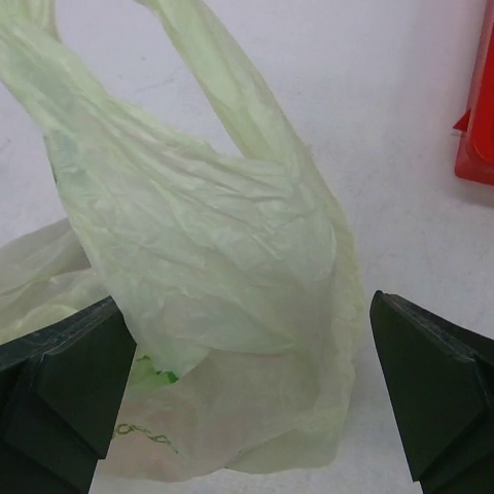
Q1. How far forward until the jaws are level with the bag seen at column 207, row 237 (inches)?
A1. 0.2 inches

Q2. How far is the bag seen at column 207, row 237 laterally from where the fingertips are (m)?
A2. Left: 0.013 meters

